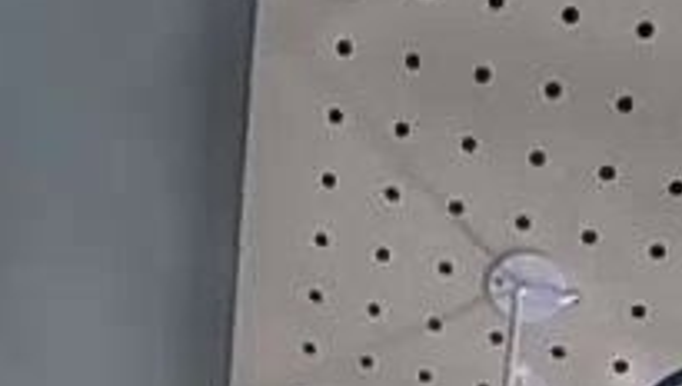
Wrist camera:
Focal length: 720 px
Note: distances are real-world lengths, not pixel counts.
A straight line from the point at <271, 364> to the point at <327, 31> would be 6.5 inches long.
The estimated depth of the bare hook at <523, 291> from the camera is 12.0 inches.
The photo places the point at <460, 337> at a depth of 12.9 inches.
